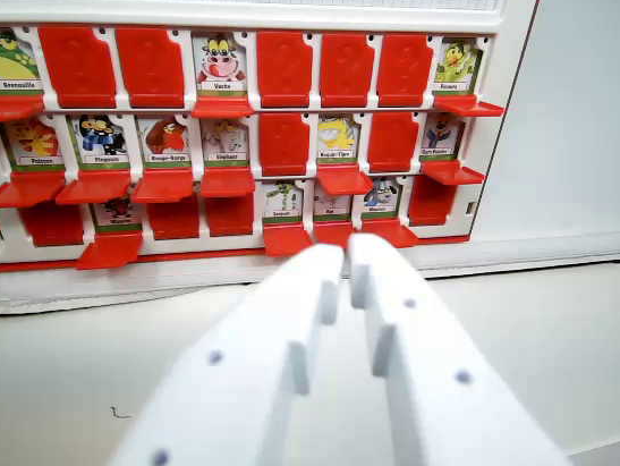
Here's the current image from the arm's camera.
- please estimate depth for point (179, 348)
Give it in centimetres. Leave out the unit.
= 24.6
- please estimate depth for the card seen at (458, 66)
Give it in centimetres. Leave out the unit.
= 21.3
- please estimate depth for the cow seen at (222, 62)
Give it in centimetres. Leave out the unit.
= 18.8
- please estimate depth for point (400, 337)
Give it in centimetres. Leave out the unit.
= 6.9
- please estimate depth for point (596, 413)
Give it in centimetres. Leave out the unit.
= 28.4
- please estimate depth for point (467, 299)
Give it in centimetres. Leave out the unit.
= 28.8
